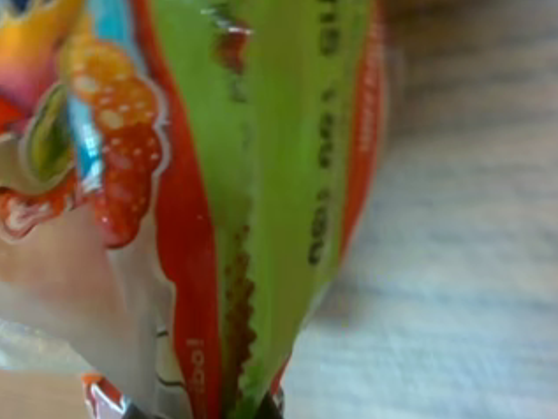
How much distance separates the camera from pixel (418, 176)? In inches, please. approximately 4.6 inches
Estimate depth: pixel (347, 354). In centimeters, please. approximately 13.6 centimeters
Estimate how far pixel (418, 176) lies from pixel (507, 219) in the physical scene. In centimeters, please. approximately 1.9 centimeters
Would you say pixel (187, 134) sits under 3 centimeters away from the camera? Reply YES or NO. NO
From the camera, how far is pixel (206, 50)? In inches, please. approximately 3.2 inches
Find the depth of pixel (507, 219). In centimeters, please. approximately 11.6 centimeters
